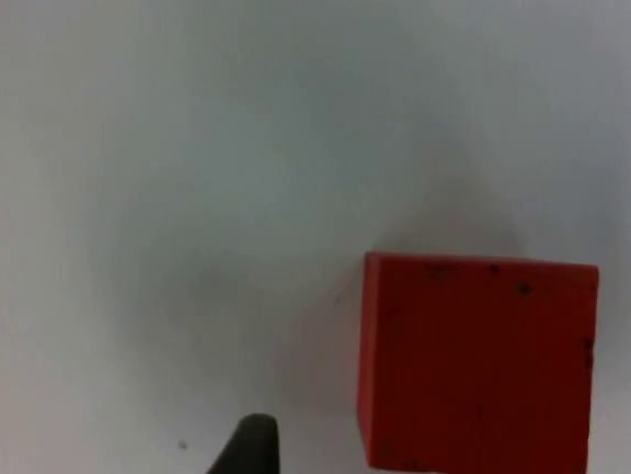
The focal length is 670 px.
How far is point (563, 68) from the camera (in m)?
0.198
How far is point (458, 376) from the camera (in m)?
0.153
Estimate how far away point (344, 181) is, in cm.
19.9
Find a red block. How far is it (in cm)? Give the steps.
Position in the image: (477, 368)
Edges: (471, 473), (482, 259)
Apparent span = √((482 - 471)² + (473 - 259)²) = 214 px
True span ≈ 4.9 cm
Distance = focal length · true span / apparent span = 670 · 4.9 / 214 = 15.3 cm
